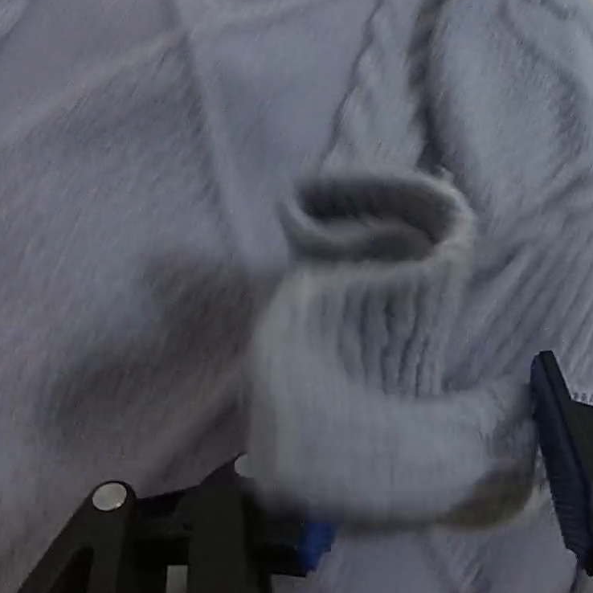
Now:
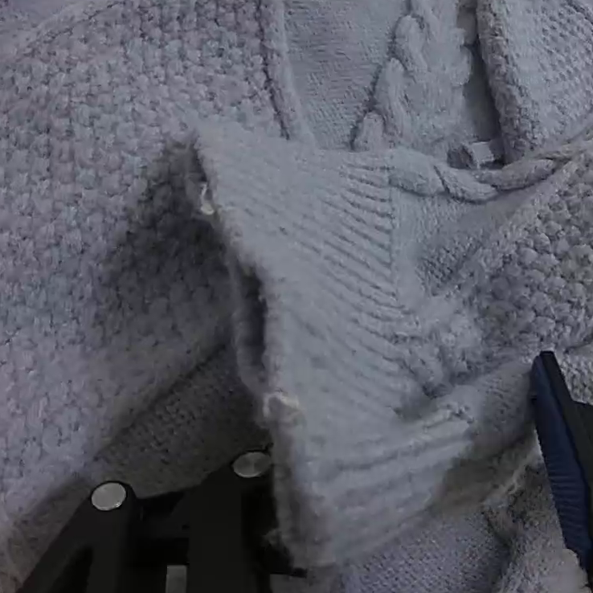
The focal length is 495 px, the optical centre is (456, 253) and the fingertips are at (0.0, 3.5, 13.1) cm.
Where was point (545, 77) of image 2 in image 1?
[501, 146]
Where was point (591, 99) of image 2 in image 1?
[553, 162]
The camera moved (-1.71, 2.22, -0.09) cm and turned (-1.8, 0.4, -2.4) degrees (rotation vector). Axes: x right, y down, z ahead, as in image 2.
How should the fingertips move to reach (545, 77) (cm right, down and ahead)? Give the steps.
Match in image 1: (501, 146)
Lens distortion: too large to triangulate
Depth ≈ 18.7 cm
Right of the camera ≈ 3.6 cm
Down from the camera ≈ -7.0 cm
Offset = (right, down, depth) - fingertips = (3.6, -7.0, 18.7) - (0.0, 3.5, 13.1) = (3.6, -10.5, 5.6) cm
Is that point where the fingertips would close? no
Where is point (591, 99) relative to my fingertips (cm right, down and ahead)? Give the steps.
Match in image 1: (553, 162)
Lens distortion: too large to triangulate
Depth ≈ 19.9 cm
Right of the camera ≈ 5.8 cm
Down from the camera ≈ -6.6 cm
Offset = (right, down, depth) - fingertips = (5.8, -6.6, 19.9) - (0.0, 3.5, 13.1) = (5.8, -10.1, 6.8) cm
Is that point where the fingertips would close? no
